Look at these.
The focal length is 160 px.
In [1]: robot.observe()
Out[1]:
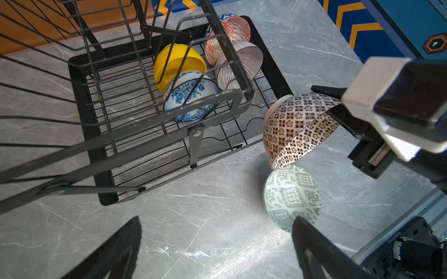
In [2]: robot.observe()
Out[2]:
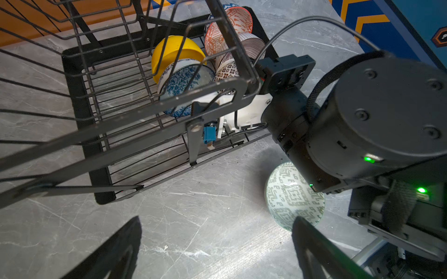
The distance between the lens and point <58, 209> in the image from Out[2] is 29.0cm.
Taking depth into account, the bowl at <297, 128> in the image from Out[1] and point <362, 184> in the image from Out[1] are 37.6cm apart.
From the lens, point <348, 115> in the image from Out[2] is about 8.7cm away.
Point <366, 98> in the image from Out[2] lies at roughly 8.7cm from the camera.
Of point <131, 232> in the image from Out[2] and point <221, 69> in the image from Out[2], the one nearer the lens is point <131, 232> in the image from Out[2].
